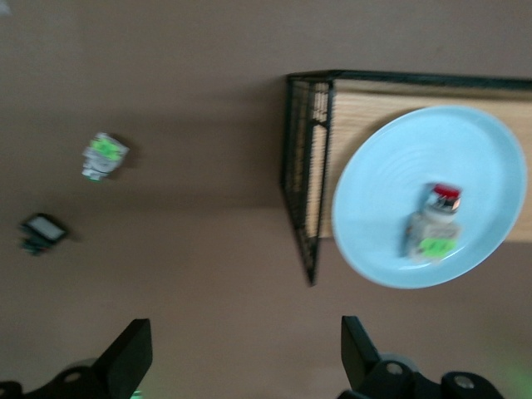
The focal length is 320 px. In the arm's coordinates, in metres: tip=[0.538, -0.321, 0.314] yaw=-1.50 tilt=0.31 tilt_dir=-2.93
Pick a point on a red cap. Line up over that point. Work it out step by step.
Red cap: at (447, 192)
Spot straight below the gripper: (250, 161)
Gap right in the picture ≈ 0.181 m
Gap up in the picture ≈ 0.014 m, ignoring height (the point only appears below the landing spot because of the viewpoint)
Picture right, in the arm's axes = (cos(yaw), sin(yaw)) = (cos(-1.50), sin(-1.50)) = (0.071, -0.997)
Picture up, in the arm's axes = (-sin(yaw), cos(yaw)) = (0.997, 0.071)
Move = gap right × picture right + gap up × picture up = 0.181 × (0.071, -0.997) + 0.014 × (0.997, 0.071) = (0.027, -0.179) m
Goal = tip + move = (0.538, -0.321) + (0.027, -0.179) = (0.565, -0.500) m
Distance to move = √(0.027² + (-0.179)²) = 0.181 m
Already lined up (within 0.02 m)? 0.181 ≥ 0.02, so no
